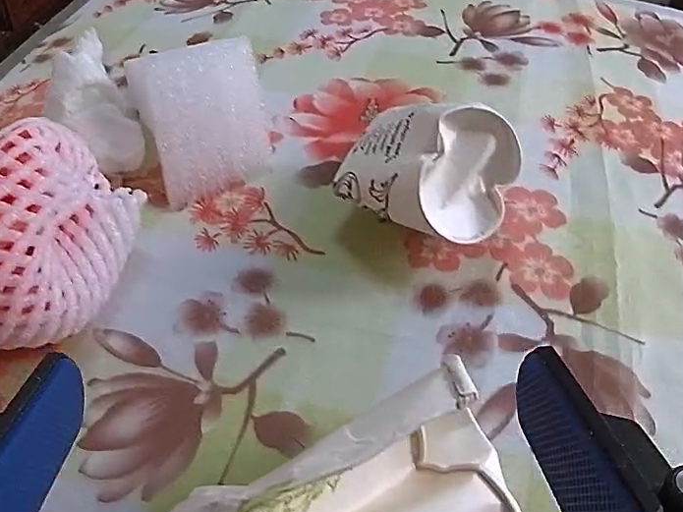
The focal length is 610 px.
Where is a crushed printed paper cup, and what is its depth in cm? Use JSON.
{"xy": [431, 169], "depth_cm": 20.7}
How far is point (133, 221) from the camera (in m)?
0.238
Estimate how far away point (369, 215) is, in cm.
25.8
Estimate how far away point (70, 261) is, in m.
0.205
